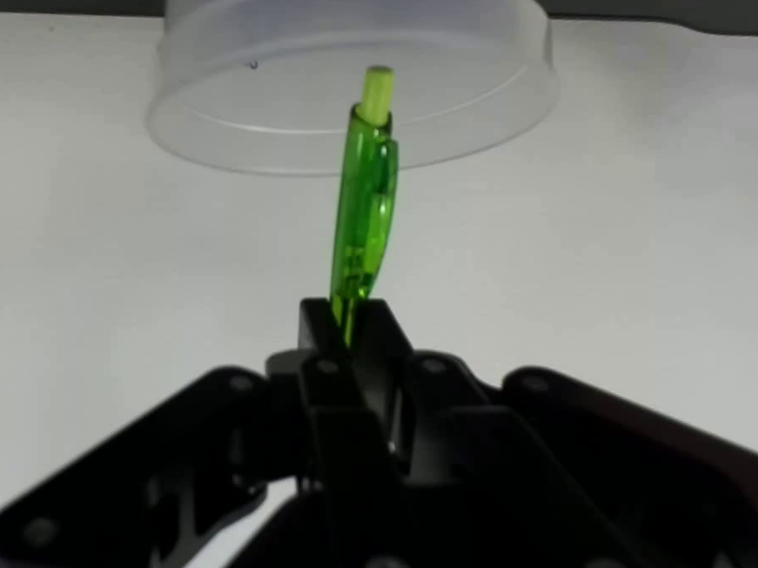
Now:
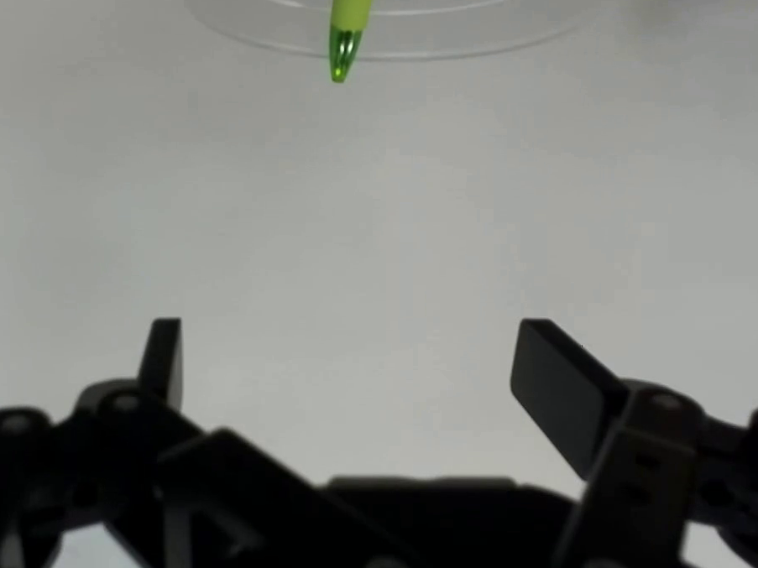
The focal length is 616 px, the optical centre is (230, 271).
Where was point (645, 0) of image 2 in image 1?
[629, 97]
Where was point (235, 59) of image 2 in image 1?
[233, 189]
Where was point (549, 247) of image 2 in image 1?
[582, 347]
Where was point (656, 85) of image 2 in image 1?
[658, 175]
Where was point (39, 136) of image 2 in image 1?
[46, 280]
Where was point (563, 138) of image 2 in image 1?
[574, 235]
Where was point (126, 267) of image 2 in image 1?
[139, 404]
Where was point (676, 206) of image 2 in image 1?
[710, 293]
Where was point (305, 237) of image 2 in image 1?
hidden
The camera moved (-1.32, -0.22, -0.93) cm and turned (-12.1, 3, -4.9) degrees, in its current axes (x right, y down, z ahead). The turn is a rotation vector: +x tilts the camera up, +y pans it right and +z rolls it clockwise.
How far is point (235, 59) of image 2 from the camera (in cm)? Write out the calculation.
In image 1: (233, 189)
Lens distortion: small
Without the rotation = (233, 189) rotated by (12.1, -3, 4.9) degrees = (213, 50)
Parallax in x = 213 - 235 = -22 px
Pixels from centre = 213 - 230 = -17 px
Depth = (focal length × move right - pixels from centre × move ahead) / parallax = (616 × (-1.32) - (-17) × (-0.93)) / (-22) = (-813.12 - 15.81) / (-22) = -828.93 / (-22) = 37.7 cm
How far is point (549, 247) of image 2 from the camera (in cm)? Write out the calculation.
In image 1: (582, 347)
Lens distortion: small
Without the rotation = (582, 347) rotated by (12.1, -3, 4.9) degrees = (536, 244)
Parallax in x = 536 - 549 = -13 px
Pixels from centre = 536 - 230 = 306 px
Depth = (focal length × move right - pixels from centre × move ahead) / parallax = (616 × (-1.32) - 306 × (-0.93)) / (-13) = (-813.12 - (-284.58)) / (-13) = -528.54 / (-13) = 40.7 cm
